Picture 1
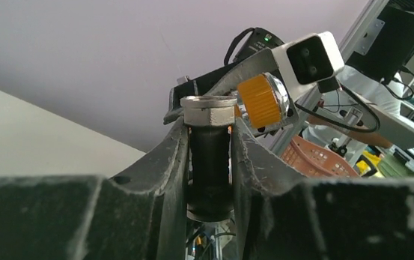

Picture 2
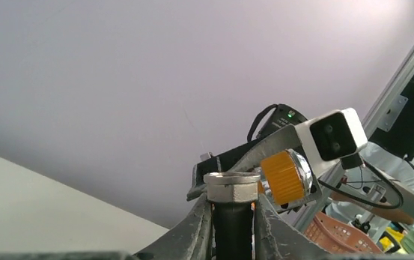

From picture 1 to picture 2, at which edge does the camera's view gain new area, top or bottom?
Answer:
top
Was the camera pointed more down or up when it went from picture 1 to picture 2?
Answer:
up
